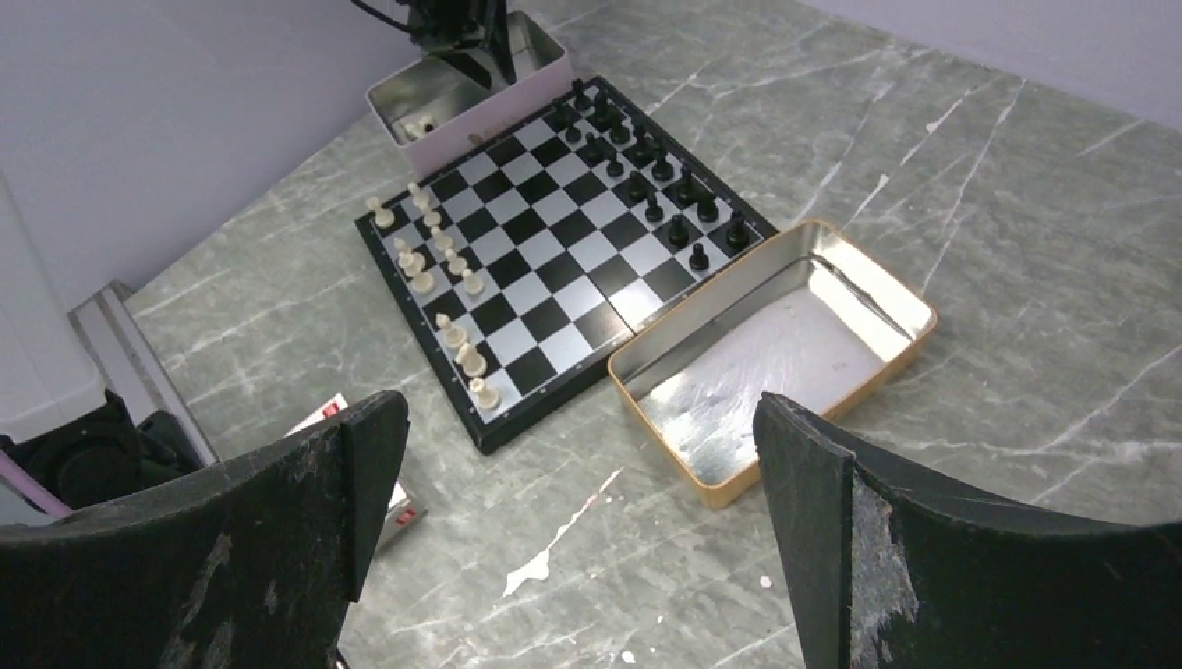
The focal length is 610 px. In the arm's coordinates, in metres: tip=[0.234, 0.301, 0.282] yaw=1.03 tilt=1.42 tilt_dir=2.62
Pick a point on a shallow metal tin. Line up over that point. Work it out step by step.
Shallow metal tin: pixel (802, 326)
Where the gripper would land: (674, 585)
Error right in the picture ≈ 0.105 m
Error up in the picture ≈ 0.174 m
Picture right, in the arm's axes = (cos(yaw), sin(yaw)) = (cos(1.03), sin(1.03)) = (0.515, 0.857)
Picture up, in the arm's axes = (-sin(yaw), cos(yaw)) = (-0.857, 0.515)
Move = error right * picture right + error up * picture up = 0.105 * (0.515, 0.857) + 0.174 * (-0.857, 0.515) = (-0.095, 0.180) m
Target = tip + move = (0.234, 0.301) + (-0.095, 0.180) = (0.139, 0.481) m
Distance to move = sqrt((-0.095)^2 + 0.180^2) = 0.204 m
Already lined up (within 0.02 m)? 0.204 >= 0.02, so no
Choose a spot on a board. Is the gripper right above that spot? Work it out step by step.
Board: pixel (580, 265)
Where the gripper would land: (674, 585)
Error right in the picture ≈ -0.059 m
Error up in the picture ≈ 0.242 m
Picture right, in the arm's axes = (cos(yaw), sin(yaw)) = (cos(1.03), sin(1.03)) = (0.515, 0.857)
Picture up, in the arm's axes = (-sin(yaw), cos(yaw)) = (-0.857, 0.515)
Move = error right * picture right + error up * picture up = -0.059 * (0.515, 0.857) + 0.242 * (-0.857, 0.515) = (-0.238, 0.074) m
Target = tip + move = (0.234, 0.301) + (-0.238, 0.074) = (-0.004, 0.375) m
Distance to move = sqrt((-0.238)^2 + 0.074^2) = 0.249 m
Lined up (within 0.02 m)? 0.249 >= 0.02, so no
